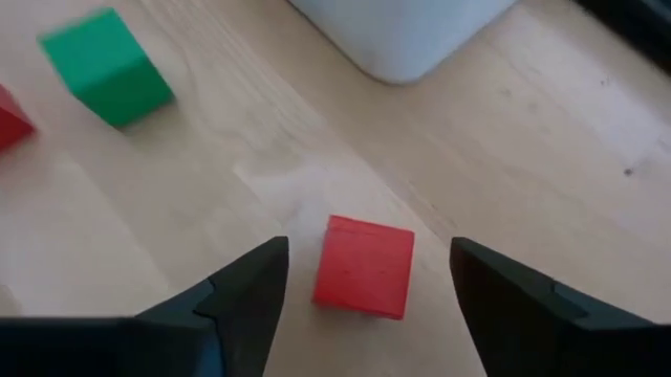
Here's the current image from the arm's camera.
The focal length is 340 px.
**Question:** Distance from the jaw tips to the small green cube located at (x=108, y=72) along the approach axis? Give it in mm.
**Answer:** Around 38 millimetres to go.

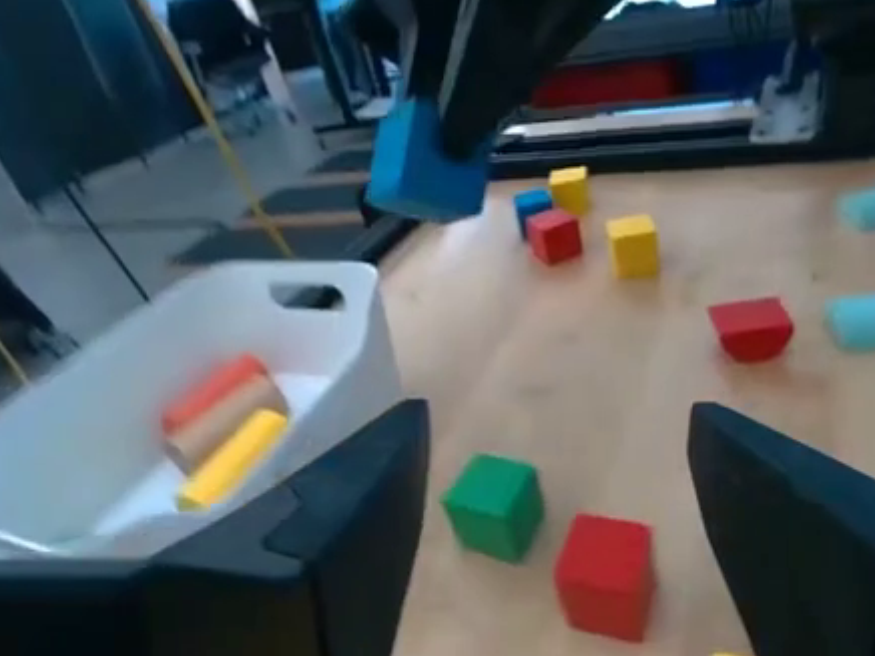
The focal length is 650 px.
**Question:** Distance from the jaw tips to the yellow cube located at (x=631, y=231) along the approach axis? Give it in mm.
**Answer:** Around 336 millimetres to go.

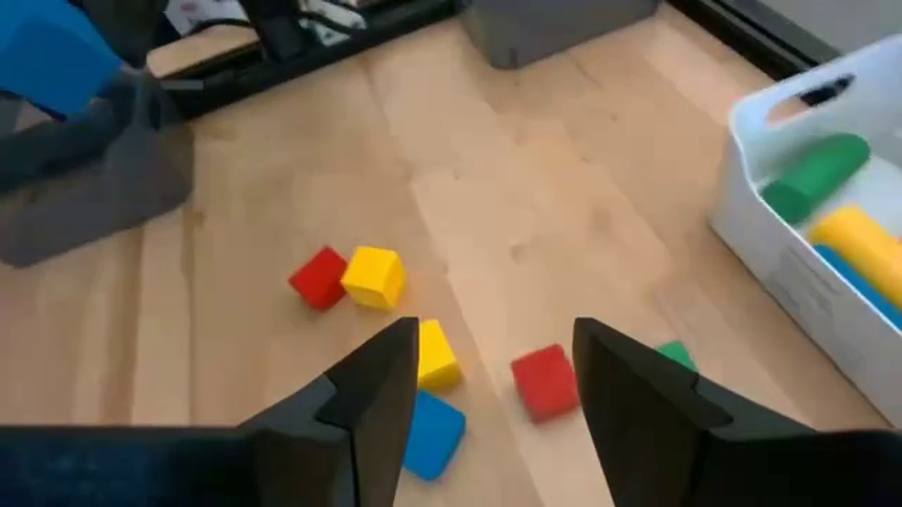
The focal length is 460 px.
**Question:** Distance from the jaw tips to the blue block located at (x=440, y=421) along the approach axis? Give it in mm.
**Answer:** Around 103 millimetres to go.

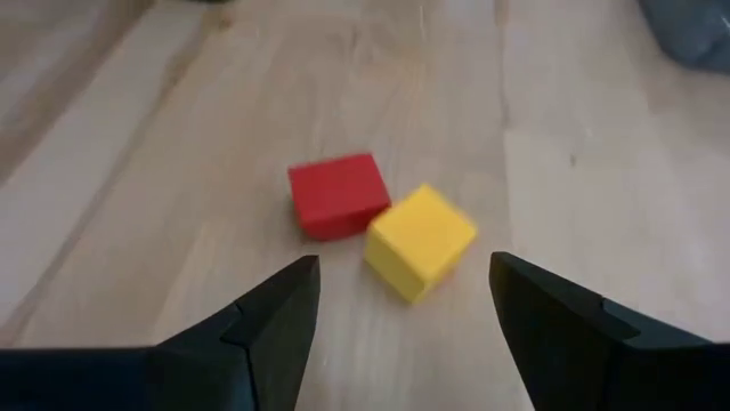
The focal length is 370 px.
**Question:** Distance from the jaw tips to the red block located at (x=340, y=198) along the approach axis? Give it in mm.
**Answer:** Around 47 millimetres to go.

